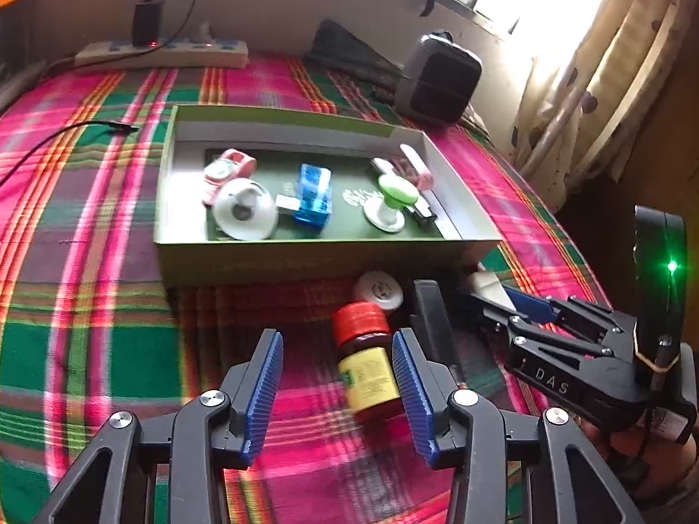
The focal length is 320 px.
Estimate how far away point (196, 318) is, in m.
0.150
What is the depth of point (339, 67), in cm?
48.5
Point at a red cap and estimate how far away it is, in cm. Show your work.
Position in the image: (357, 319)
Edges: (332, 328), (384, 314)
Size in the image = √((384 - 332)² + (328 - 314)²) = 54 px
Real size ≈ 2.7 cm
Distance = focal length × real size / size in the image = 320 × 2.7 / 54 = 16.0 cm
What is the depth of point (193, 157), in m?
0.223
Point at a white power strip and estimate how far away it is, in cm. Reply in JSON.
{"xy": [220, 52], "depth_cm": 34.7}
